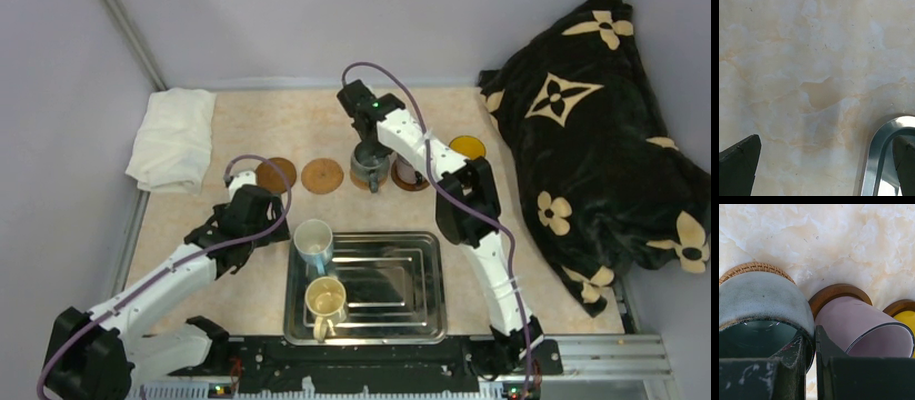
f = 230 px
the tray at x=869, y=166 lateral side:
right
